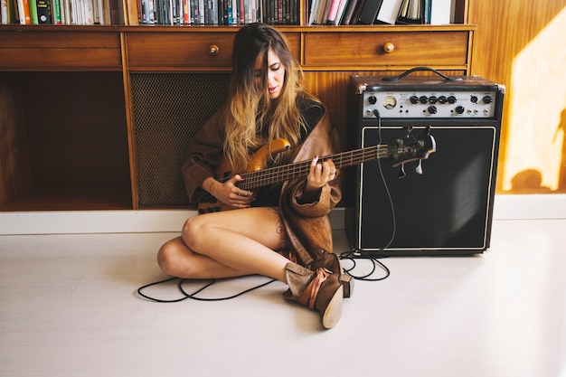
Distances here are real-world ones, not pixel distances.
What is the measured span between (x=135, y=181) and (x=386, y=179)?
0.98 meters

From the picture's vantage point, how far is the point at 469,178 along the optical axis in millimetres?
2037

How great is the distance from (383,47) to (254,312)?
1070 mm

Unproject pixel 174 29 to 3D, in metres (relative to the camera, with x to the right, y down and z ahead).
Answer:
(-0.39, -0.57, 2.15)

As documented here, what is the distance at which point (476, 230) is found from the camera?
2.09 m

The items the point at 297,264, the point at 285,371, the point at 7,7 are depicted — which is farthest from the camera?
the point at 7,7

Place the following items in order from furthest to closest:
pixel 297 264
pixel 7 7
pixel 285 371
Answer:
pixel 7 7
pixel 297 264
pixel 285 371

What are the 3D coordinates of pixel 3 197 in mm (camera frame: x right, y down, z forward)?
(-1153, 37, 2463)

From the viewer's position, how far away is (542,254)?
214 centimetres

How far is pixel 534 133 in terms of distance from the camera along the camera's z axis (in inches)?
94.7

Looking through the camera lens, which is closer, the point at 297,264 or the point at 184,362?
the point at 184,362

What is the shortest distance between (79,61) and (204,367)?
128 centimetres

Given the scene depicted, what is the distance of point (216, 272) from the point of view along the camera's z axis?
1915 mm

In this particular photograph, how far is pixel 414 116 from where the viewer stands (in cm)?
200

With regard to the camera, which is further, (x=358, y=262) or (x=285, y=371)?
(x=358, y=262)

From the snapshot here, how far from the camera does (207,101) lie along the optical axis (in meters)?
2.28

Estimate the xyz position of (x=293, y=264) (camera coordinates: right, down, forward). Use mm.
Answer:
(31, 229, 1802)

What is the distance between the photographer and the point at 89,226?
2396 mm

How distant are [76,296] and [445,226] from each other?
1.24 meters

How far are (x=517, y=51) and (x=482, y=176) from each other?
1.99 ft

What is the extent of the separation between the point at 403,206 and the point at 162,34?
1.06 metres

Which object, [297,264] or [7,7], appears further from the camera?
[7,7]

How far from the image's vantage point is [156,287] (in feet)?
6.29
